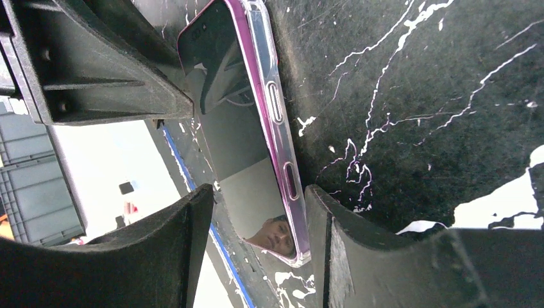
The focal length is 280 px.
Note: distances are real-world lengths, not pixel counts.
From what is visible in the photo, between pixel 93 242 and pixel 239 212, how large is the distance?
0.125 metres

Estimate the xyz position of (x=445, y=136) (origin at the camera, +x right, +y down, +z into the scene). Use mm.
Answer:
(57, -7, 91)

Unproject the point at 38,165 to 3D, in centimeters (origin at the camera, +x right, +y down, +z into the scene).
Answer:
(-164.5, 5.9, 193.5)

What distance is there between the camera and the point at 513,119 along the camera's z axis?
0.251 feet

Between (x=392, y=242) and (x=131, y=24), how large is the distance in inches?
7.80

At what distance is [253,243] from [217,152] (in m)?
0.067

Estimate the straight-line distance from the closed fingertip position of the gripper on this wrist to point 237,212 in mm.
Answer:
55

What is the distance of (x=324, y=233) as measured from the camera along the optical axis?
97 mm

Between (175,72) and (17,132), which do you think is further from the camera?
(17,132)

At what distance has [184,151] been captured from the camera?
30.8cm

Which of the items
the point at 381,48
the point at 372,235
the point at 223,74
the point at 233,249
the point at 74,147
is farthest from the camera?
the point at 74,147

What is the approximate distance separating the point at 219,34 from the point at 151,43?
77mm

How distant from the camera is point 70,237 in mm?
1865

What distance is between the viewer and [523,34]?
7.0cm

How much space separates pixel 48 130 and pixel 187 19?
2444 mm

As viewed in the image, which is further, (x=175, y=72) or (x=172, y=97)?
(x=175, y=72)

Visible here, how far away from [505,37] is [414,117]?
0.108 feet

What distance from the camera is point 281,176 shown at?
0.469ft

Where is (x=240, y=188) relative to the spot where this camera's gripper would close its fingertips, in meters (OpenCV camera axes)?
(-0.013, 0.003, 0.031)

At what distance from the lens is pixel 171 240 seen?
0.086 m

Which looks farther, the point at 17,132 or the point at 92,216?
the point at 17,132

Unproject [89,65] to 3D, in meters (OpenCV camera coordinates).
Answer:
(-0.102, -0.051, 0.154)

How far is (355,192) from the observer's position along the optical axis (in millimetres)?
129

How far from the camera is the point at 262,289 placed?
25.0 cm

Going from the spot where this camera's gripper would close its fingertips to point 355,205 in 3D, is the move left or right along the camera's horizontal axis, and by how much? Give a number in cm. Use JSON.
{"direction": "right", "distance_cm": 4.7}

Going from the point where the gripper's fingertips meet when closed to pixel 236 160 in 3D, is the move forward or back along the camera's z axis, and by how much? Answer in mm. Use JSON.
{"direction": "forward", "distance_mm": 22}

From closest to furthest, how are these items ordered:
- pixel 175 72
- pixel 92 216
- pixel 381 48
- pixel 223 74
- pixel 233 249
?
pixel 381 48 < pixel 223 74 < pixel 175 72 < pixel 233 249 < pixel 92 216
